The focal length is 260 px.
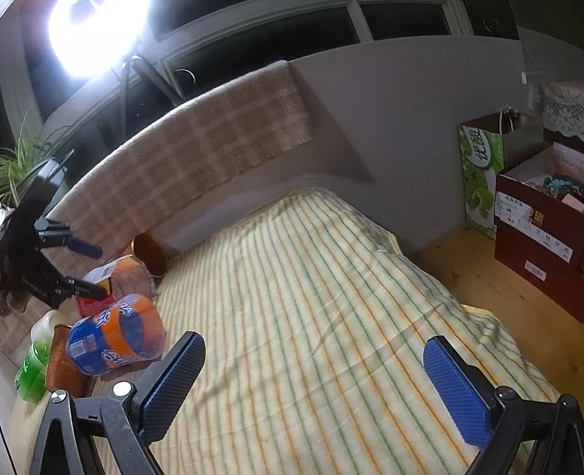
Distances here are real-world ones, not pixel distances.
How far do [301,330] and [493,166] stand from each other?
1.519ft

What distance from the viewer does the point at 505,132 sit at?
0.423 metres

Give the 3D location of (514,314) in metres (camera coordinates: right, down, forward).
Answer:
(0.380, 0.126, 0.318)

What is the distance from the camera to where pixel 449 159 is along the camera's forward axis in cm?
45.6

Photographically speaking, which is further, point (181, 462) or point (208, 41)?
point (208, 41)

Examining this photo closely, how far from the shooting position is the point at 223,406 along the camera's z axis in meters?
0.149

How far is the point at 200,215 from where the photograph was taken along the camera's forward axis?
0.374 metres

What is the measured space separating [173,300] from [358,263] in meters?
0.218

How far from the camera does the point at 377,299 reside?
17.6cm

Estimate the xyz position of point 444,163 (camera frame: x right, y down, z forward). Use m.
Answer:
(0.306, -0.156, 0.458)

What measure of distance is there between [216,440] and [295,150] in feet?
1.183

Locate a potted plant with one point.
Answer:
(14, 168)

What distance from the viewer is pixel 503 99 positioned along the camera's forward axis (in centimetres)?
41.3

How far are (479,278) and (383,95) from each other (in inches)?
15.02

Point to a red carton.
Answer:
(555, 237)

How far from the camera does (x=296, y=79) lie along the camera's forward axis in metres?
0.326

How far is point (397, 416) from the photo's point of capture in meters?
0.105

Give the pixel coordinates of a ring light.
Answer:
(100, 14)

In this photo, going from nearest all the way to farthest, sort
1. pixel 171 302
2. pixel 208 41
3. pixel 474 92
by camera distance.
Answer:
1. pixel 171 302
2. pixel 474 92
3. pixel 208 41

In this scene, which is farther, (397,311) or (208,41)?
(208,41)

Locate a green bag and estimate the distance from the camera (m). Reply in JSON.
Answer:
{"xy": [482, 173], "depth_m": 0.416}

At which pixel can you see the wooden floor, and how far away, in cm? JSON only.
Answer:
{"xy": [482, 276], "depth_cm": 41.3}
